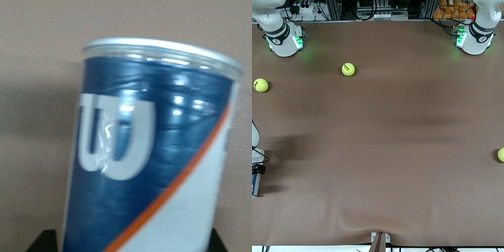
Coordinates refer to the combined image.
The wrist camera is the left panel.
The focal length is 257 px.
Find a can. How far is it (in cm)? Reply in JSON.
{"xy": [145, 180], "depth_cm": 9.1}
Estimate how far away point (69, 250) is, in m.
0.10
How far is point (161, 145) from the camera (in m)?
0.09
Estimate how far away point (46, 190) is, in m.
0.16
